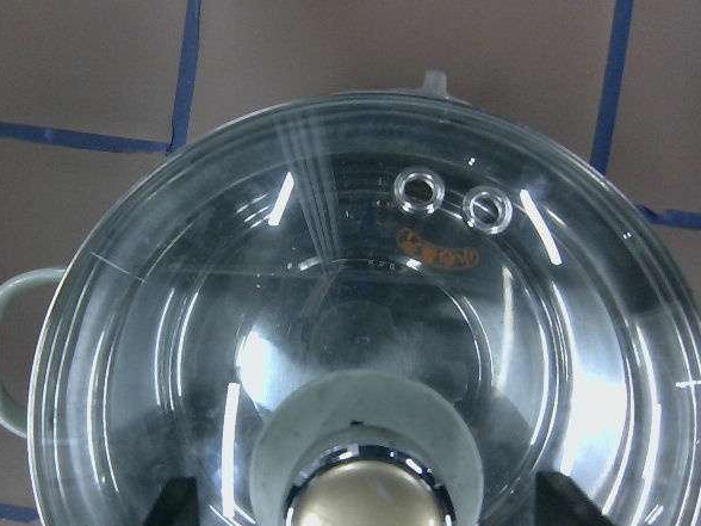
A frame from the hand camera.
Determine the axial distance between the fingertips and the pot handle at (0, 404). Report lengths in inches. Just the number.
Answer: 1.9
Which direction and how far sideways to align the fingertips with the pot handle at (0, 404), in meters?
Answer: left by 0.132
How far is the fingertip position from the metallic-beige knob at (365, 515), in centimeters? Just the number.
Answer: 2.8
